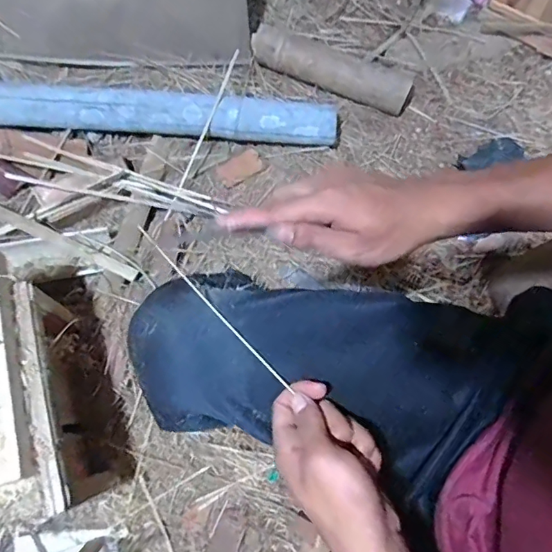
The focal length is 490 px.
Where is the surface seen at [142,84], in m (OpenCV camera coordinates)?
(-0.264, -0.380, 0.972)

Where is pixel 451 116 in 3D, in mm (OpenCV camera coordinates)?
(366, -332, 1019)

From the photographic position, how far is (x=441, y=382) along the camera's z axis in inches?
17.14

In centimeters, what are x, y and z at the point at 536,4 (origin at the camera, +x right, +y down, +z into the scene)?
(59.0, -61.5, 110.5)

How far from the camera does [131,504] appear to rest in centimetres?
77.3

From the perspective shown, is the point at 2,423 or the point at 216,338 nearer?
the point at 216,338

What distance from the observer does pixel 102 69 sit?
1008 mm

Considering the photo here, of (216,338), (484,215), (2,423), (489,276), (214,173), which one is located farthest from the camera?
(214,173)

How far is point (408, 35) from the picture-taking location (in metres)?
1.058

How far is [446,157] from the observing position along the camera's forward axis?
0.997m

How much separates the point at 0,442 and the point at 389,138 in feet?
2.773

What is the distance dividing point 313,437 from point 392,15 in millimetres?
1036

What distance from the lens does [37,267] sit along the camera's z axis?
87.6cm

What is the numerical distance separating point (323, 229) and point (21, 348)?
452mm

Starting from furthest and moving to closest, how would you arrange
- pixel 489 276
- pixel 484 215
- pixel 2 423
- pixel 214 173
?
1. pixel 214 173
2. pixel 489 276
3. pixel 2 423
4. pixel 484 215

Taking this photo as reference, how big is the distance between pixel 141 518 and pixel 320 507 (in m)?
0.578

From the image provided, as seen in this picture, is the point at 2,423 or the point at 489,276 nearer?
the point at 2,423

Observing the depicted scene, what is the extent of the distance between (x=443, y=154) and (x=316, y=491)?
2.785 ft

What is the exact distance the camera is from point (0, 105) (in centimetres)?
88.6

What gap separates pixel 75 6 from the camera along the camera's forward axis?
3.047 feet

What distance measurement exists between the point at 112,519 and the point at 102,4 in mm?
920

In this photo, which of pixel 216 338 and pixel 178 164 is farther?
pixel 178 164

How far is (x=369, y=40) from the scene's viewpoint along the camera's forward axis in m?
1.061
